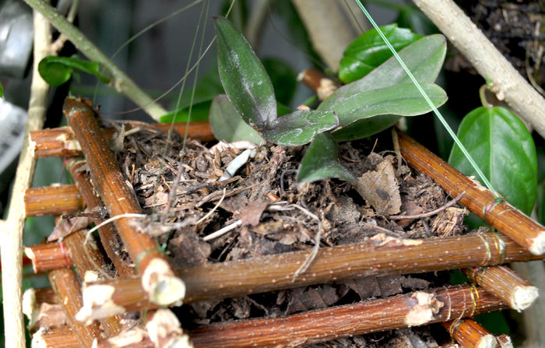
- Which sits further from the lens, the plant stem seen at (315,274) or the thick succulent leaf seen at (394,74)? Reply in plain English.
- I think the thick succulent leaf.
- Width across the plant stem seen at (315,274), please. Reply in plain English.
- 1.7 centimetres
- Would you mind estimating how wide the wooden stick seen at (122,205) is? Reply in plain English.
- Roughly 1.7 centimetres.
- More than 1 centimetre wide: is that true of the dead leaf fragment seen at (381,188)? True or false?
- True.
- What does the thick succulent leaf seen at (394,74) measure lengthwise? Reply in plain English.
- Roughly 9.7 centimetres at its longest.
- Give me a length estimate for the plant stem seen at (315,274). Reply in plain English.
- It's 24.5 centimetres long.
